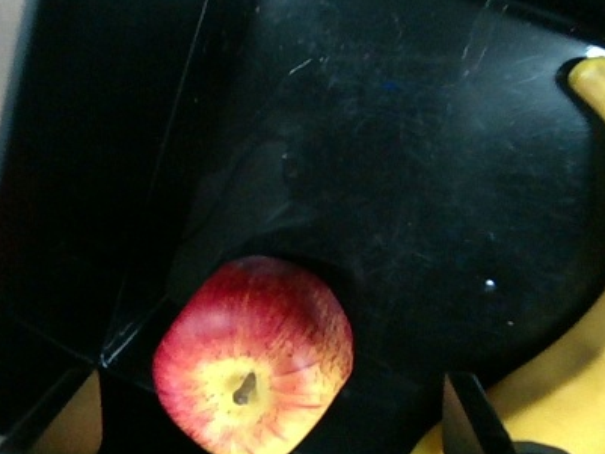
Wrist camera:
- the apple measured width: 2.3 in
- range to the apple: 7.7 in
